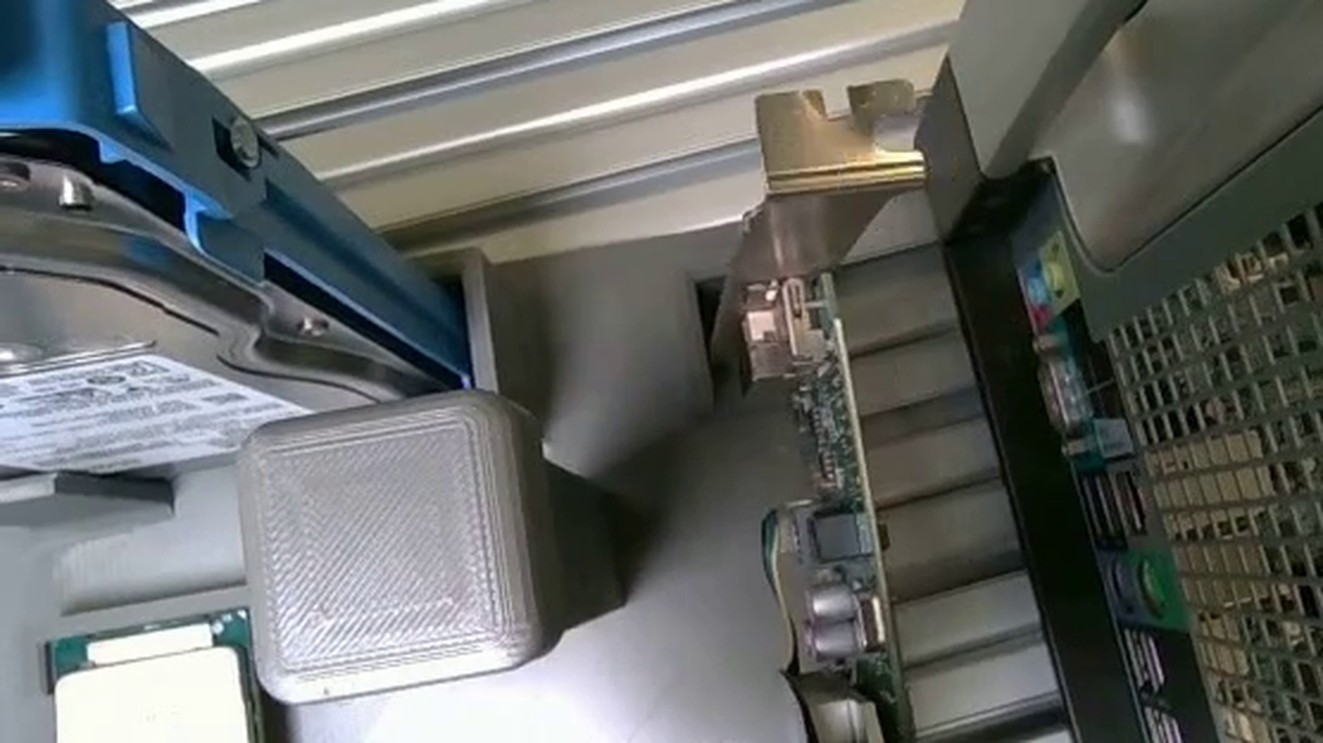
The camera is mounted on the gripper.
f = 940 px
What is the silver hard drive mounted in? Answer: A blue caddy
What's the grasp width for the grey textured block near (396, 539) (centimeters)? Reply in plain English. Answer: Probably around 3.2 centimeters.
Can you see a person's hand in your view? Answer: No, there is no hand in view.
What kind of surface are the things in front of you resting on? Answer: They are on a smooth, plain grey surface with raised edges and recesses.
